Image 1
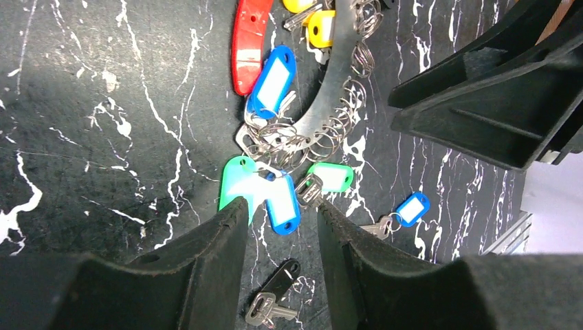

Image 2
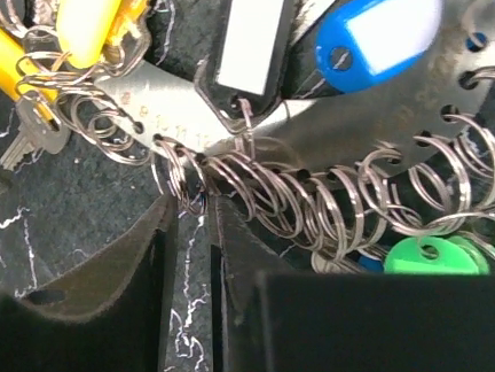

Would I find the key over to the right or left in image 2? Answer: left
